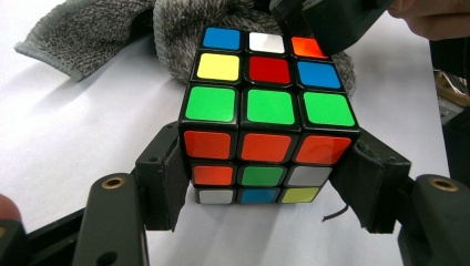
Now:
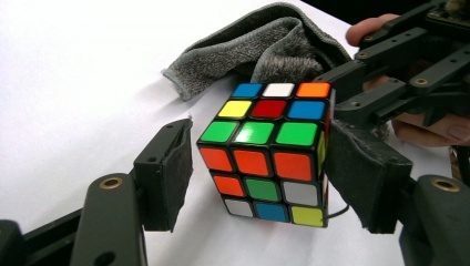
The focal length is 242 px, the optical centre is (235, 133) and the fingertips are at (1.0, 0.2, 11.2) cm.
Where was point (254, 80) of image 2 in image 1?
[158, 33]
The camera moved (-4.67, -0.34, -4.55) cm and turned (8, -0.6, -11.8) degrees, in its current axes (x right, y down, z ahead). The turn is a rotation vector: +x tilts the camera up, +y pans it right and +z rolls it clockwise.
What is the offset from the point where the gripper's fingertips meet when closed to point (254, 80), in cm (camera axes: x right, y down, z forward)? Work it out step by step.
In image 1: (158, 33)
Lens distortion: small
Without the rotation = (158, 33) rotated by (-8, 0.6, 11.8) degrees = (182, 58)
Disparity in x = 182 - 254 = -72 px
Pixels from centre = 182 - 235 = -53 px
Depth = (focal length × move right - pixels from centre × move ahead) / disparity = (242 × (-4.67) - (-53) × (-4.55)) / (-72) = (-1130.14 - 241.15) / (-72) = -1371.29 / (-72) = 19.0 cm
Right of the camera = (x - centre x) × depth / focal length = (254 - 235) × 19.0 / 242 = 1.5 cm
Down from the camera = (y - centre y) × depth / focal length = (80 - 133) × 19.0 / 242 = -4.2 cm
From the fingertips = (right, down, depth) - fingertips = (1.5, -4.2, 19.0) - (1.0, 0.2, 11.2) = (0.5, -4.4, 7.8) cm
Would closing now pinch that exact spot? no
